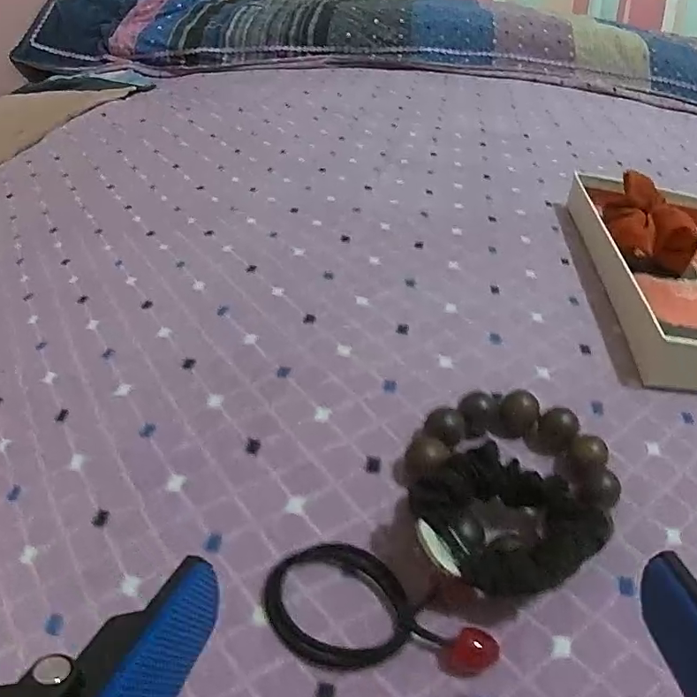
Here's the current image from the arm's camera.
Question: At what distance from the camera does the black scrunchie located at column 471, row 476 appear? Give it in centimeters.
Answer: 20.0 centimeters

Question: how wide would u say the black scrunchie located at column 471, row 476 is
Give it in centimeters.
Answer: 6.2 centimeters

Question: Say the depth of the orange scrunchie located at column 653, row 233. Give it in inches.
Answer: 14.3 inches

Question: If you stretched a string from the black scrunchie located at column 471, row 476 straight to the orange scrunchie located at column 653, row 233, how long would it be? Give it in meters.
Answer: 0.269 meters

